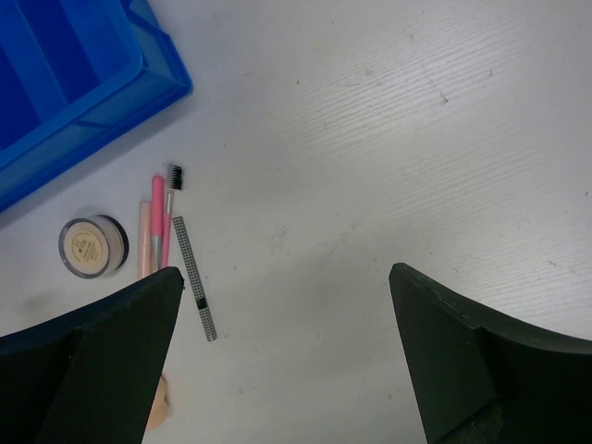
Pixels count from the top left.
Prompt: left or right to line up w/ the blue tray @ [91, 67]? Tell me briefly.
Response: Left for the blue tray.

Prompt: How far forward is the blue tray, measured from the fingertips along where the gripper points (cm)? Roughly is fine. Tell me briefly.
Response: 25 centimeters more.

